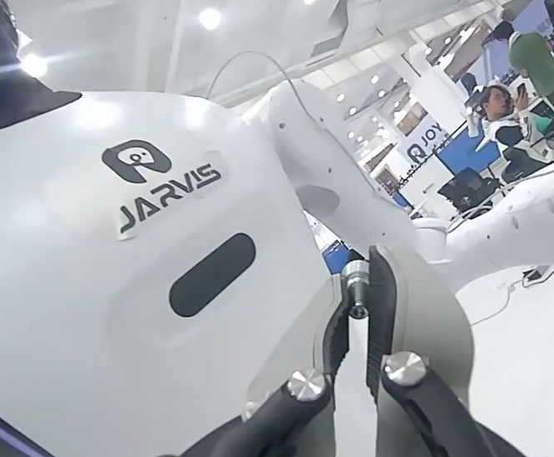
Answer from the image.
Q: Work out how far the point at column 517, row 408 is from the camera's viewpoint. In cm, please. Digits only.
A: 165
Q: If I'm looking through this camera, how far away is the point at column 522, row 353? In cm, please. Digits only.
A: 196
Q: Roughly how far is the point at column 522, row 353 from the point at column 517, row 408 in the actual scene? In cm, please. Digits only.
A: 42
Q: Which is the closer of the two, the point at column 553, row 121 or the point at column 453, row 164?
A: point at column 553, row 121
